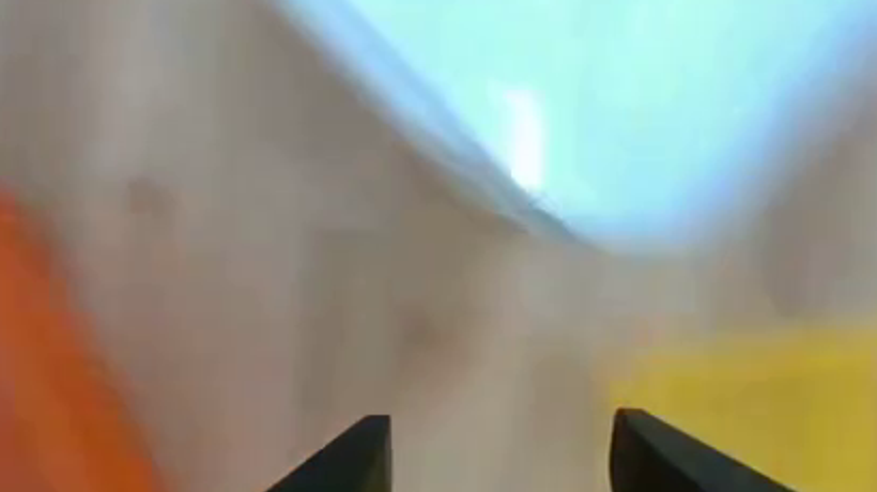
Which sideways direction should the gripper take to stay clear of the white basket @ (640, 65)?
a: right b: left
b: left
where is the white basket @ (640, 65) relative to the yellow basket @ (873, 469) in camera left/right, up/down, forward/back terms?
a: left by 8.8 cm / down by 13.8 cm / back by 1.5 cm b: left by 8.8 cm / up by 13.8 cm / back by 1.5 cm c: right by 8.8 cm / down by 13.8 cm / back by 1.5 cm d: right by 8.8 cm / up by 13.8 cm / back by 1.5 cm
b: left by 8.8 cm / up by 13.8 cm / back by 1.5 cm
